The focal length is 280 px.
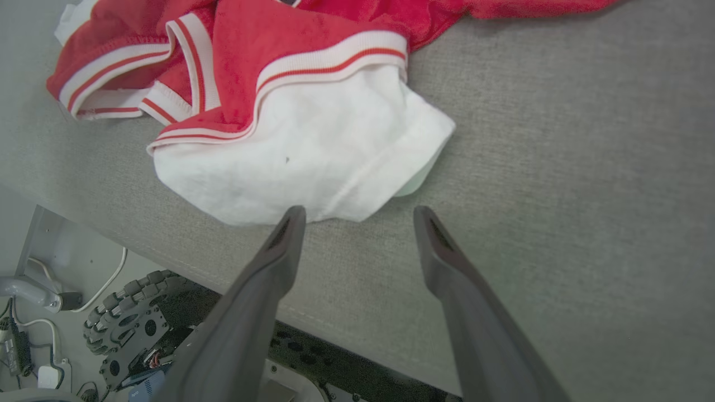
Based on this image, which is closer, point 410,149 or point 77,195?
point 410,149

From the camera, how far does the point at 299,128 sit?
115 mm

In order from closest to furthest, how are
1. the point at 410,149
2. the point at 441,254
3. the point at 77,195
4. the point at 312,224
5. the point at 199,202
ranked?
the point at 441,254, the point at 410,149, the point at 199,202, the point at 312,224, the point at 77,195

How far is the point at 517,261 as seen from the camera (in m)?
0.13

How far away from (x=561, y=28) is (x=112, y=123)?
1.032 ft

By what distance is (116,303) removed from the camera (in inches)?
15.82

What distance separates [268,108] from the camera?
125 millimetres

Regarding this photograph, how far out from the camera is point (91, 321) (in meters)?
0.40

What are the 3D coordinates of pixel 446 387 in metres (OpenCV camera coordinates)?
(0.046, 0.096, 0.135)

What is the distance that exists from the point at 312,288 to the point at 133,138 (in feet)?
0.61

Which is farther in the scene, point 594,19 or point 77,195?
point 77,195

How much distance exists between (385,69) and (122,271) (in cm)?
82.1

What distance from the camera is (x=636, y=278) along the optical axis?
11.4 centimetres

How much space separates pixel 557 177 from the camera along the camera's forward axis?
125 mm

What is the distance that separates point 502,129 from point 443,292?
0.301ft

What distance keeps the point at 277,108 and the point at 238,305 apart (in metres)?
0.09

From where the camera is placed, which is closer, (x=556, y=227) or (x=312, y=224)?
(x=556, y=227)

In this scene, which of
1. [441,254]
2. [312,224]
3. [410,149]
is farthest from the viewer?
[312,224]

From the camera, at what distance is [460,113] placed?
13.7 centimetres

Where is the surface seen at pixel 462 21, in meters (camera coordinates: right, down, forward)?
(0.055, -0.091, 0.138)

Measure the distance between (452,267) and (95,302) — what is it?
937 millimetres

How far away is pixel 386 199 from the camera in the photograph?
0.11 m

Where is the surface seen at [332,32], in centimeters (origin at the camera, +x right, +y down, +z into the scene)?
(-1.2, -8.1, 13.2)
